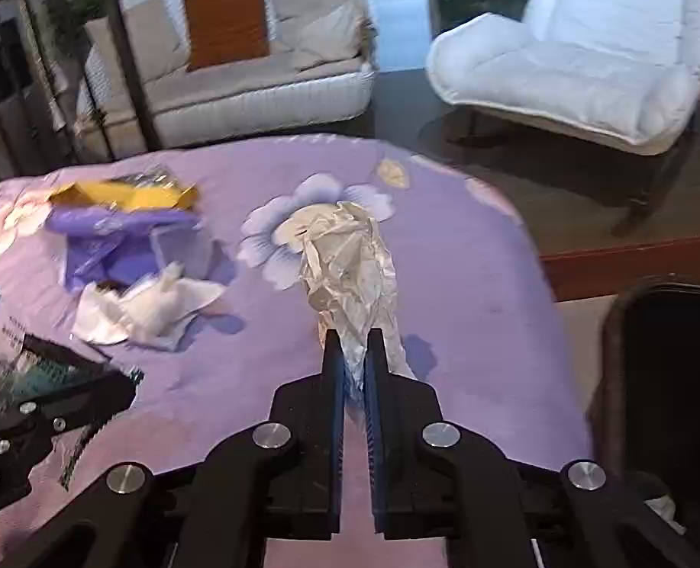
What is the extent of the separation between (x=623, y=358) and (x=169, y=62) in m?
1.941

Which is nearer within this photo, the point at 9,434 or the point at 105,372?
the point at 9,434

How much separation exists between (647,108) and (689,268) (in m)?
0.492

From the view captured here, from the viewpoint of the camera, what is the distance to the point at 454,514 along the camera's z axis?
0.225 ft

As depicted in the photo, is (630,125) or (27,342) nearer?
(27,342)

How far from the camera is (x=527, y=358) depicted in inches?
10.41

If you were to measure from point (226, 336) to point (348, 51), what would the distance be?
1.261 m

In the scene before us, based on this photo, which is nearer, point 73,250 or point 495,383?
point 495,383

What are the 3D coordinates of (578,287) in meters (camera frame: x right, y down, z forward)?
(0.584, 0.021, 1.111)

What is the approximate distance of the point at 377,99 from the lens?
2.050m

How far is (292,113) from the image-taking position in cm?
137.4

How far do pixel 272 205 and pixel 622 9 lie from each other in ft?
5.265

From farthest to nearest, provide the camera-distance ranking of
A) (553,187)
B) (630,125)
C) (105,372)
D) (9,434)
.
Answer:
(553,187), (630,125), (105,372), (9,434)

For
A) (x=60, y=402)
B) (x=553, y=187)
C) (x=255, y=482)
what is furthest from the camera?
(x=553, y=187)

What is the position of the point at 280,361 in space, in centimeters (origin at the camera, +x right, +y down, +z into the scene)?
(-4.6, 5.2, 30.9)

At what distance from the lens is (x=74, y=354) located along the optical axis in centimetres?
16.9

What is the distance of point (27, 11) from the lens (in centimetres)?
73.2

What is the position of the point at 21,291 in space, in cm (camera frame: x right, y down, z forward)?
(-34.7, 1.8, 41.2)

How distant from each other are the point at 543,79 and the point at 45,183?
1.128 metres

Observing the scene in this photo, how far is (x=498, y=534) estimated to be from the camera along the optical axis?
2.31 inches

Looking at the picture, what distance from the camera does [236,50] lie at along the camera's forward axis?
65.20 inches

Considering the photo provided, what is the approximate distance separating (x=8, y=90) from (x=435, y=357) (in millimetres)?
1909

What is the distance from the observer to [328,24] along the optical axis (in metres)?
1.396
